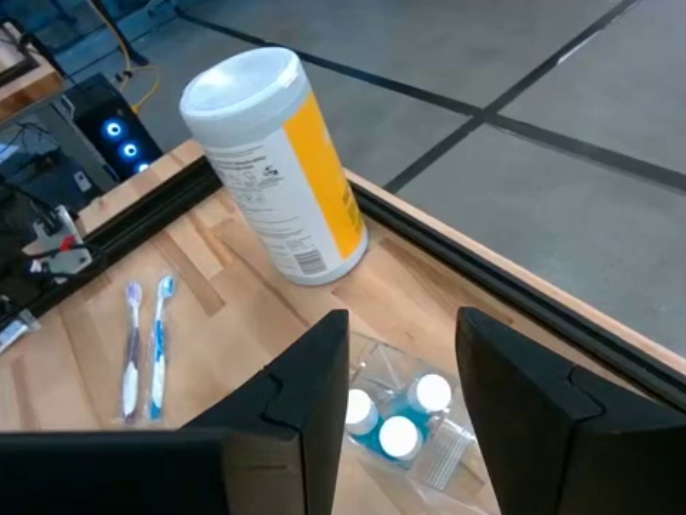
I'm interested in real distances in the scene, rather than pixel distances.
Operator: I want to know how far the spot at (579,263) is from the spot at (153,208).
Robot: Around 1.23 m, point to point.
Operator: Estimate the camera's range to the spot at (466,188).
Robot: Maybe 1.75 m.
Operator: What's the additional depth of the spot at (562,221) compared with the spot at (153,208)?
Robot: Estimated 0.84 m.
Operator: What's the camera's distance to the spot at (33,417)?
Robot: I'd say 0.50 m.
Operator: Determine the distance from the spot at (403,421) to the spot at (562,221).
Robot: About 1.43 m apart.
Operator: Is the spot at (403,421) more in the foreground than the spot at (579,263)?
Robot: Yes
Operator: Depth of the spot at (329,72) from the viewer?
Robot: Approximately 2.73 m.
